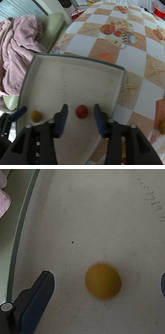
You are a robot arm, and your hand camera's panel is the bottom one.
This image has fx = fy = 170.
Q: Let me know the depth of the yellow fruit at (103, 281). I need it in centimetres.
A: 12 cm
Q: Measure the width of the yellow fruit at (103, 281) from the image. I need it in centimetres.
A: 3 cm
